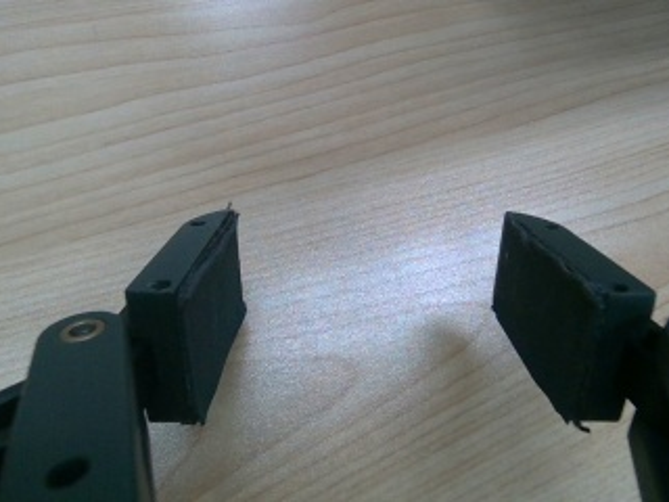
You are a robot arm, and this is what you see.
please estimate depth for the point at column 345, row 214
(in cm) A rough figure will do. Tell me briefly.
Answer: Close to 13 centimetres.
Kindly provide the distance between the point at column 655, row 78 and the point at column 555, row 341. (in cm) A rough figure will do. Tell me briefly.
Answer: Estimated: 15 centimetres.
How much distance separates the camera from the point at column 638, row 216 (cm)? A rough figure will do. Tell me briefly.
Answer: Roughly 14 centimetres from the viewpoint.
